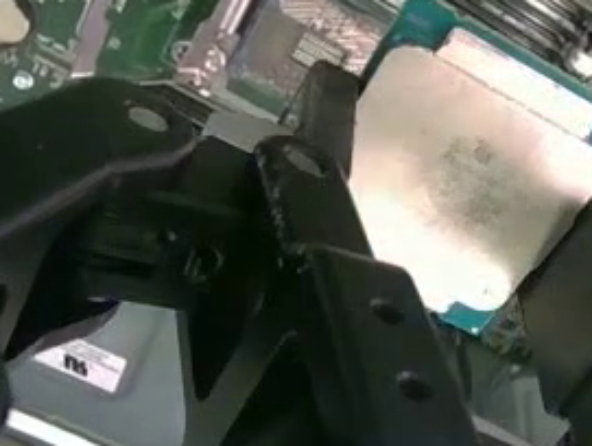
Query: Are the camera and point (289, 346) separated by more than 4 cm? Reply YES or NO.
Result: YES.
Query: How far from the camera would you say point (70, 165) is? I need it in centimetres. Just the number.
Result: 9.4
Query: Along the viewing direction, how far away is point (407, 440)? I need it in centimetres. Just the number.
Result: 7.1
